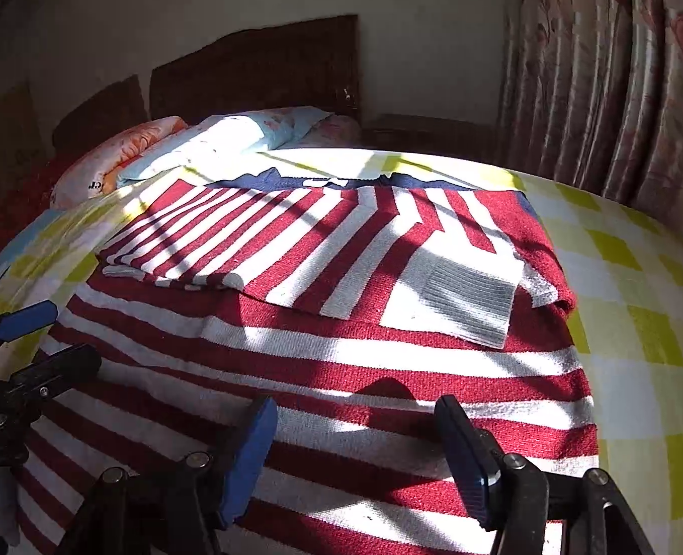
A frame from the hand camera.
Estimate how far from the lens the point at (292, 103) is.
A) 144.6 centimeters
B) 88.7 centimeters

A) 144.6 centimeters

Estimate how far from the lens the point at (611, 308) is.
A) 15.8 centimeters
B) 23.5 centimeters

A) 15.8 centimeters

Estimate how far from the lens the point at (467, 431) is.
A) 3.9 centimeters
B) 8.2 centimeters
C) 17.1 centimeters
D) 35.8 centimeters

B) 8.2 centimeters

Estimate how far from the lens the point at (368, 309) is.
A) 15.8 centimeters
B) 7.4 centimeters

A) 15.8 centimeters

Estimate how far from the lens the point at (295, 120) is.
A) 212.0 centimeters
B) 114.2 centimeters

B) 114.2 centimeters

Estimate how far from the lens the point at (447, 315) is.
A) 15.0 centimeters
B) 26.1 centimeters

A) 15.0 centimeters

